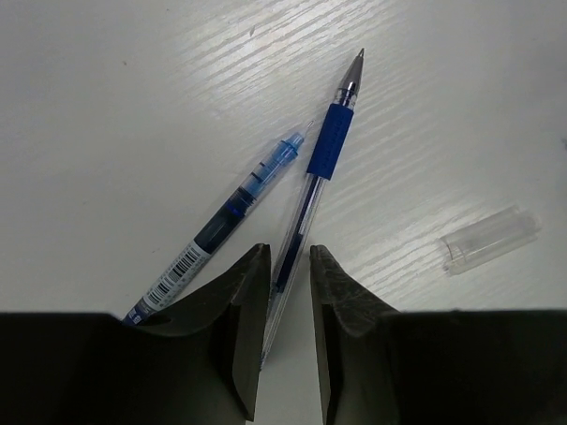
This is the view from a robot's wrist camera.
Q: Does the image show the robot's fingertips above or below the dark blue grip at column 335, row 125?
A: below
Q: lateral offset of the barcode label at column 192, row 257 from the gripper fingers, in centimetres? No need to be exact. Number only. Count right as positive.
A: -4
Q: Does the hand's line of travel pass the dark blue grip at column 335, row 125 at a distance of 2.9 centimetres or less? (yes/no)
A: no
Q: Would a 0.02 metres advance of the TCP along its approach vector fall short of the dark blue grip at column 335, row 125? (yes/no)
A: yes
